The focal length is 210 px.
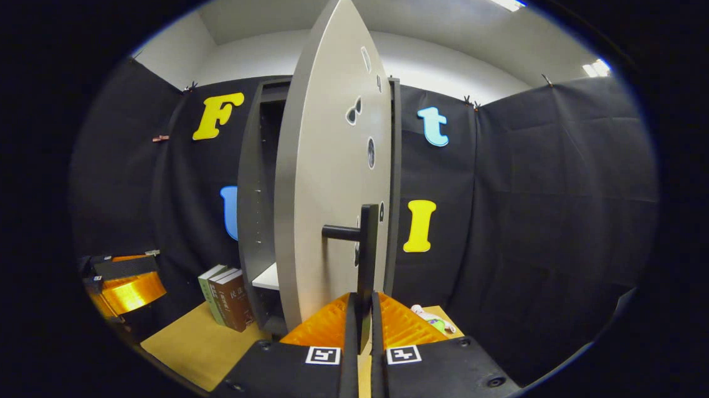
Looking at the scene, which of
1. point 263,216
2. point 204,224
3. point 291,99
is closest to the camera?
point 291,99

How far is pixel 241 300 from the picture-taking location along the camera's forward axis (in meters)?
0.532

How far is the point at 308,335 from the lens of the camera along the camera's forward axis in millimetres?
77

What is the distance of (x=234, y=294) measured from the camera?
1.656ft

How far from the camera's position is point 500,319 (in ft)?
2.096

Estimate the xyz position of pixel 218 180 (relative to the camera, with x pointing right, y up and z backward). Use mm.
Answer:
(-589, 93, -719)

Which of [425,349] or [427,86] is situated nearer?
[425,349]

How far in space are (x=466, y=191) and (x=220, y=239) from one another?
1.250m

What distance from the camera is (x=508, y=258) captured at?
724 millimetres

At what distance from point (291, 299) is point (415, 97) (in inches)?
45.55

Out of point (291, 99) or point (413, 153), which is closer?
point (291, 99)

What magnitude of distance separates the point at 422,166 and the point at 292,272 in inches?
36.45

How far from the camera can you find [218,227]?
0.719 metres

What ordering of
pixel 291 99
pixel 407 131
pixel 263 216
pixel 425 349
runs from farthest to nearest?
pixel 407 131
pixel 263 216
pixel 291 99
pixel 425 349

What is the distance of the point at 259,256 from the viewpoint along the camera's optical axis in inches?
18.47

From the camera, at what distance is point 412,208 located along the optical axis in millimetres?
909

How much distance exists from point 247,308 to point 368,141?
0.749m

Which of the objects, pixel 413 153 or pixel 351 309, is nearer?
pixel 351 309

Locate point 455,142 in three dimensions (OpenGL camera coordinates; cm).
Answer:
(55.0, 35.4, -95.2)

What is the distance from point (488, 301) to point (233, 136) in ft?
5.131

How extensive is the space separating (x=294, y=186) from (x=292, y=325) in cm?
9.8

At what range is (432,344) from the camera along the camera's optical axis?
0.060 m

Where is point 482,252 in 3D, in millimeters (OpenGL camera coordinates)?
(688, -328, -879)
